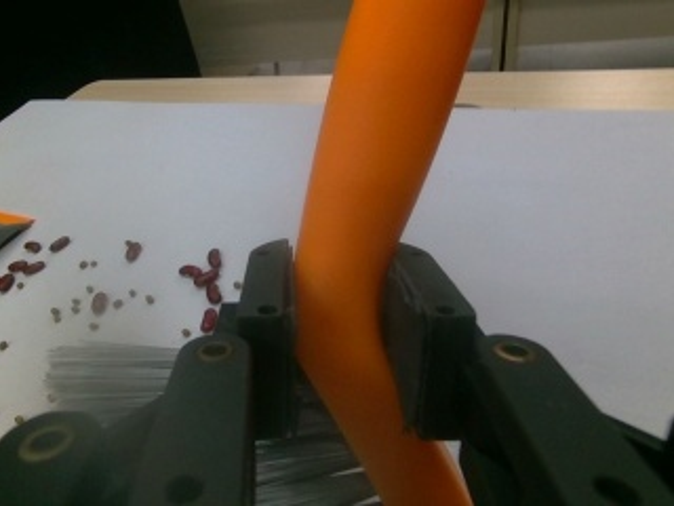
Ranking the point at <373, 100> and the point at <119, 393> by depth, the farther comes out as the point at <119, 393>.
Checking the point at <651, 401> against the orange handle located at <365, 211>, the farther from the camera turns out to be the point at <651, 401>.
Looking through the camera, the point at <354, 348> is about 9.0 cm away.
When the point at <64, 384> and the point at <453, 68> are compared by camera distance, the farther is the point at <64, 384>.
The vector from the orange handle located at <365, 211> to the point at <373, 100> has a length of 1.9 cm.
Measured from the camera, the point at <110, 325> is 25.9 cm away.
